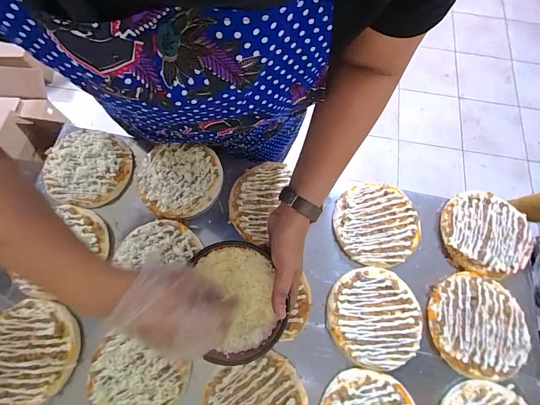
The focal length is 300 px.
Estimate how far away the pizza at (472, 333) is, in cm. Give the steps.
Edge pixels: (471, 273), (472, 378)
True span: about 17.0 cm
Apparent span = sqrt((472 - 471)^2 + (378 - 273)^2) = 105 px
Depth = focal length * true span / apparent span = 300 * 17.0 / 105 = 48.6 cm
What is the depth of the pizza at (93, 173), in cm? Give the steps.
Edge pixels: (42, 169), (135, 168)
True span: about 16.9 cm
Apparent span = sqrt((135 - 42)^2 + (169 - 168)^2) = 93 px
Depth = focal length * true span / apparent span = 300 * 16.9 / 93 = 54.5 cm
